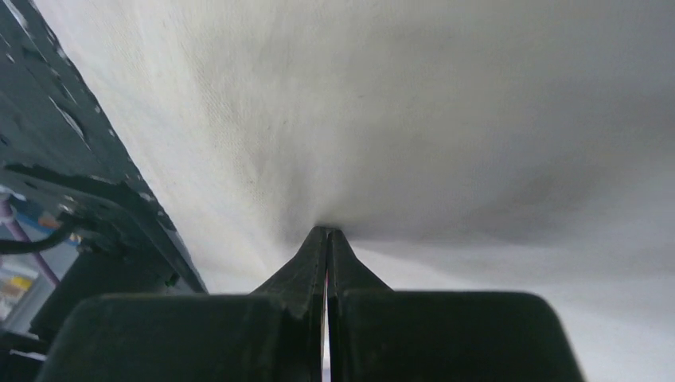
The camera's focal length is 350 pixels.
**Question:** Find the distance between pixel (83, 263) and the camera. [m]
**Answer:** 0.215 metres

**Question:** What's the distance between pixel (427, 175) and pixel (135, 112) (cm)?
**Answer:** 9.8 centimetres

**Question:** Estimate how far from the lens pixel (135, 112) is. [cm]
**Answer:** 11.5 centimetres

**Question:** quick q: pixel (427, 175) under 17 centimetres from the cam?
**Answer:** yes

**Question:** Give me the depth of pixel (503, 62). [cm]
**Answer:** 6.8 centimetres

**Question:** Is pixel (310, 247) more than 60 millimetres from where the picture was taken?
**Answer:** yes

